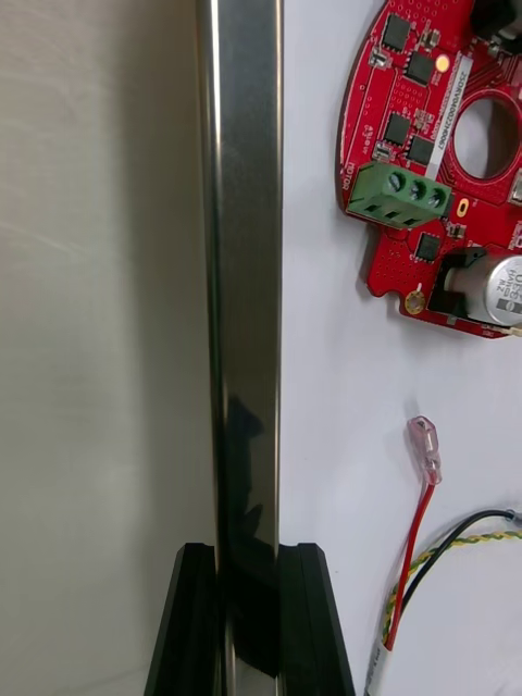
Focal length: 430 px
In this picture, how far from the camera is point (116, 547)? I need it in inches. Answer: 5.1 in.
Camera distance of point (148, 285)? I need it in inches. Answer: 4.4 in.
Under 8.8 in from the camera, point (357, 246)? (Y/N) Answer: Y.
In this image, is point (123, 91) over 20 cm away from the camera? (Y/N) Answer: N.
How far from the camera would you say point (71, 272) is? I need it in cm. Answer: 10.4 cm.
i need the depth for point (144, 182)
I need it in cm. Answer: 10.4 cm.
